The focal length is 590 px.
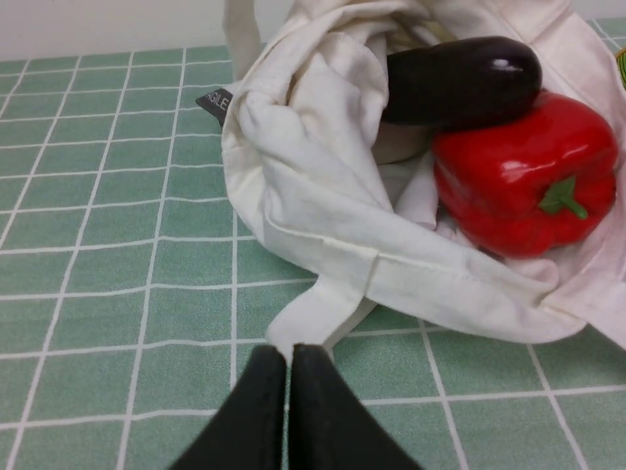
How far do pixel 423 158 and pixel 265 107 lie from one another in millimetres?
125

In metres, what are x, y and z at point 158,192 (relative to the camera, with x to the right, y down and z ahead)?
(-0.102, -0.028, 0.383)

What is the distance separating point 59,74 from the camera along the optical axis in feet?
1.658

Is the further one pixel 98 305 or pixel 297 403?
pixel 98 305

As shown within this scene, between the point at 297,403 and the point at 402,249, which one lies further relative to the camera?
the point at 402,249

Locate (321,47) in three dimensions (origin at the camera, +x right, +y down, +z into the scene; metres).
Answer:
(0.004, -0.088, 0.278)

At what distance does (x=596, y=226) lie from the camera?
12.04 inches

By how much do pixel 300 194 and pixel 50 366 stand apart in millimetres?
148

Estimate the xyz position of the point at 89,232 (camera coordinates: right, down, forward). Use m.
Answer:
(-0.137, -0.001, 0.352)

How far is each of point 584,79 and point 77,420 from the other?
0.298 metres

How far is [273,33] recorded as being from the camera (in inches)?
22.00

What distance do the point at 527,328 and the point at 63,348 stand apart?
0.218 metres

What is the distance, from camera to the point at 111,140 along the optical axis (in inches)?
16.93

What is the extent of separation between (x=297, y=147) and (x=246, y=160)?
0.164ft

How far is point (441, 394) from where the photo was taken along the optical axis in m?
0.272

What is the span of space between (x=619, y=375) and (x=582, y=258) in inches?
2.37

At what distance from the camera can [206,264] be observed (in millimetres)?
334

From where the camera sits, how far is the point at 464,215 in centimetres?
31.7

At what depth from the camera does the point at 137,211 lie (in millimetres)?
368

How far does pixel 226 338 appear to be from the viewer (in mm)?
294

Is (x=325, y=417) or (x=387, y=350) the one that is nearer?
(x=325, y=417)
